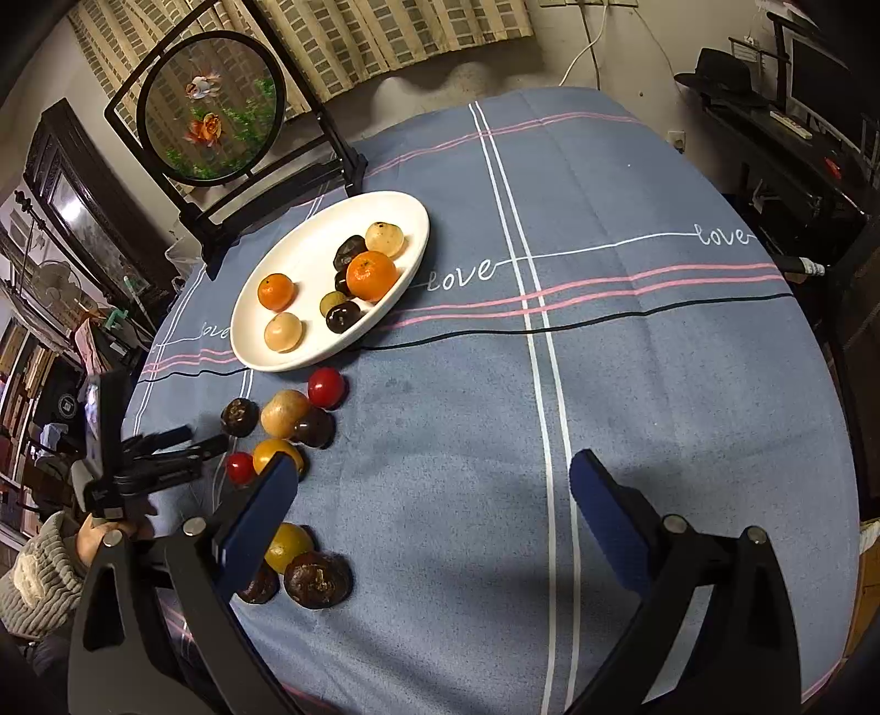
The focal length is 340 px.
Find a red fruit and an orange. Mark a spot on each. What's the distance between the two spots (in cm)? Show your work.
Red fruit: at (325, 383), depth ~ 26.0 cm
Orange: at (371, 274), depth ~ 27.9 cm
Offset across the image ~ 9.8 cm
Depth offset = 27.9 - 26.0 = 1.9 cm
Straight-line distance = sqrt(offset across the image**2 + depth offset**2) = sqrt(9.8**2 + 1.9**2) = 10.0 cm
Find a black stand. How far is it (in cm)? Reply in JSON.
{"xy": [346, 165], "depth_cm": 46.3}
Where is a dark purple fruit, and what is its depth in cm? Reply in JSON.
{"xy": [316, 579], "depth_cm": 17.0}
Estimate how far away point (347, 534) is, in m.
0.21
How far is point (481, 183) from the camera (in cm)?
35.0
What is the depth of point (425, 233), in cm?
29.4
